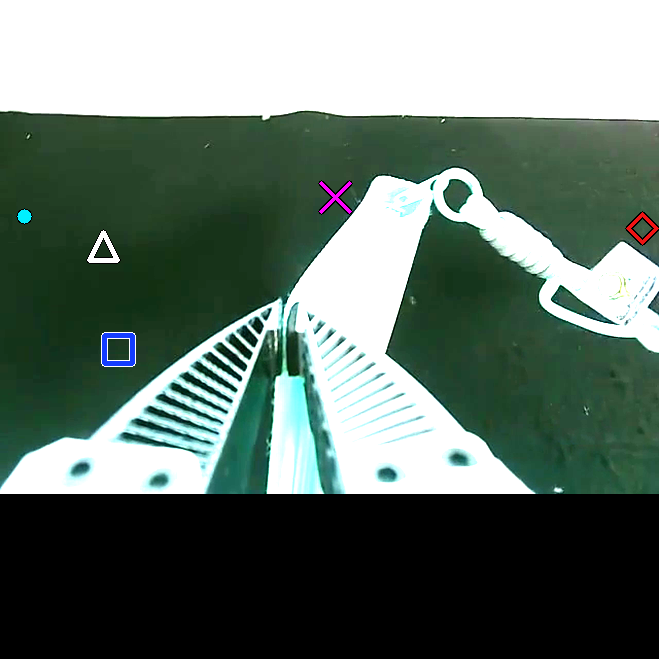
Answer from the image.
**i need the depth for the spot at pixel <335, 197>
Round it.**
39 centimetres.

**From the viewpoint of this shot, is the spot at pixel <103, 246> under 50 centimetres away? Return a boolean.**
True

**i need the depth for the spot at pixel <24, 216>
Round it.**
40 centimetres.

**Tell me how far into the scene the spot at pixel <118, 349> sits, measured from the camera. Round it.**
35 centimetres.

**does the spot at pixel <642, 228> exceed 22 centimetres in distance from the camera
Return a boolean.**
True

